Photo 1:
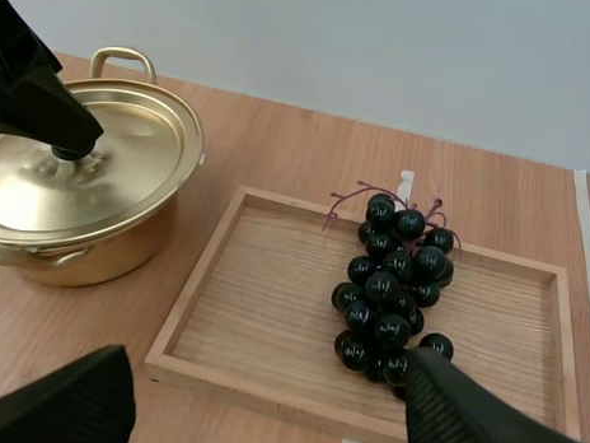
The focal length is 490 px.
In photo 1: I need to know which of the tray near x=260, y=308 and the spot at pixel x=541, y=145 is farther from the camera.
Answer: The spot at pixel x=541, y=145.
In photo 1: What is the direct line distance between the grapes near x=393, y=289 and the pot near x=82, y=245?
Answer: 18.6 centimetres.
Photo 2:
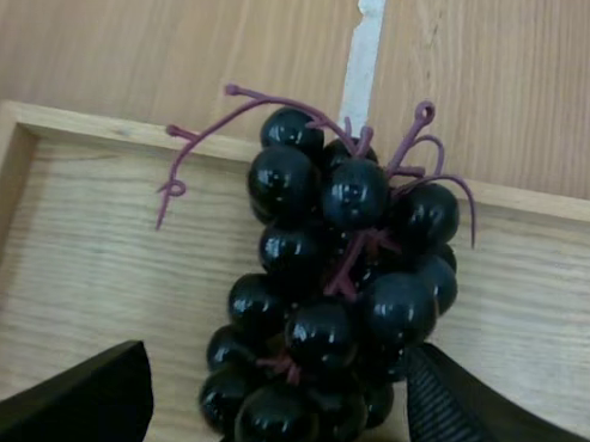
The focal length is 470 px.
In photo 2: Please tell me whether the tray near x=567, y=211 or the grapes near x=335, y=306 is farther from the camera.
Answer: The tray.
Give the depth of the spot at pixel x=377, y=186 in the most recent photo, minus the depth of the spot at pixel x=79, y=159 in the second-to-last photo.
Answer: -20.2 centimetres.
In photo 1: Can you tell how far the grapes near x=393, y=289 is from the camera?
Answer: 28.9 centimetres.
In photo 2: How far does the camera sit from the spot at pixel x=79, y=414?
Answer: 8.9 centimetres.
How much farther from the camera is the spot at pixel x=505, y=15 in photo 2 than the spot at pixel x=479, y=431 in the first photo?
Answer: 13.0 centimetres.
